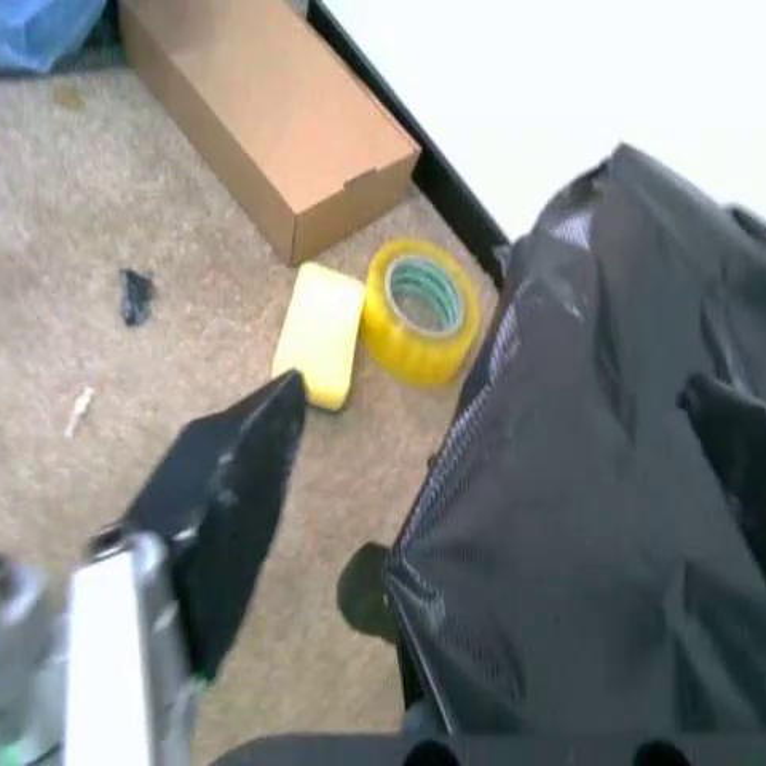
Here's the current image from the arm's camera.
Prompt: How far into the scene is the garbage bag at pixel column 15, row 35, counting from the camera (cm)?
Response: 50.7

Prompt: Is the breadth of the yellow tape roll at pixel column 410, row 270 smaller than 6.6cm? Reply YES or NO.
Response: NO

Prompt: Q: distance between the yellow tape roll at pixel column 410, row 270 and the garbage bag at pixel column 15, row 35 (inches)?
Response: 16.7

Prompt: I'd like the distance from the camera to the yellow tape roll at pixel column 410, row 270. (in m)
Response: 0.563

